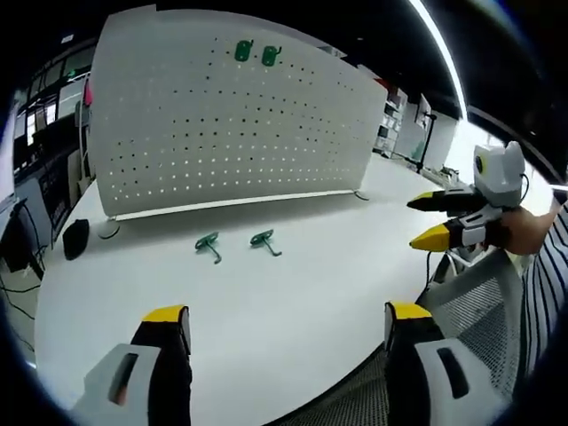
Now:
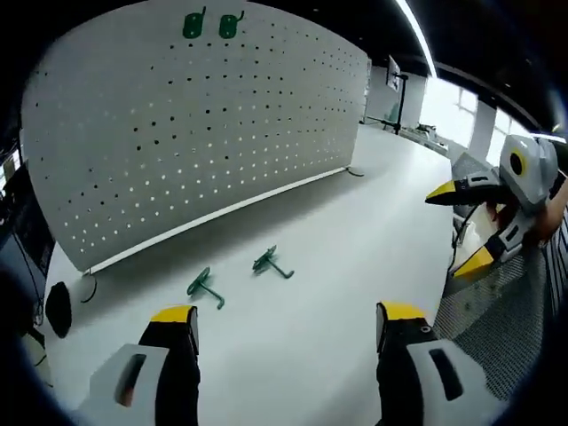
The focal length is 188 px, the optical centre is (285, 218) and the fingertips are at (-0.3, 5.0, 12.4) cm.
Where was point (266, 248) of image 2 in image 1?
[263, 230]
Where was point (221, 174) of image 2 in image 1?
[244, 170]
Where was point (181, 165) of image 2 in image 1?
[214, 156]
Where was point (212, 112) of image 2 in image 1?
[246, 121]
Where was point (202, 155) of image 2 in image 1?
[232, 152]
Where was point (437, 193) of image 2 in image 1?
[416, 198]
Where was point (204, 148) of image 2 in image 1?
[234, 147]
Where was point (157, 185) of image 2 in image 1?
[193, 166]
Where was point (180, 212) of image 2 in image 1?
[205, 192]
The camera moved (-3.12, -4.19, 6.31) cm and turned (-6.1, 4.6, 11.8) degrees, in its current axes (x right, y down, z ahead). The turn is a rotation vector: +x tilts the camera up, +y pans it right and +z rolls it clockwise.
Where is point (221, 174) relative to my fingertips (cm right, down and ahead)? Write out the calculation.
Same point in image 1: (244, 170)
Lens distortion: too large to triangulate
Depth ≈ 28.5 cm
Right of the camera ≈ -10.3 cm
Down from the camera ≈ -7.2 cm
Offset = (right, down, depth) - fingertips = (-10.3, -7.2, 28.5) - (-0.3, 5.0, 12.4) = (-10.0, -12.2, 16.1) cm
Between the fingers? no
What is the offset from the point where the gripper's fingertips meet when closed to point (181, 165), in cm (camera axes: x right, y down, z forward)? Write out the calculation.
Same point in image 1: (214, 156)
Lens distortion: too large to triangulate
Depth ≈ 23.1 cm
Right of the camera ≈ -14.8 cm
Down from the camera ≈ -7.6 cm
Offset = (right, down, depth) - fingertips = (-14.8, -7.6, 23.1) - (-0.3, 5.0, 12.4) = (-14.5, -12.6, 10.7) cm
Between the fingers? no
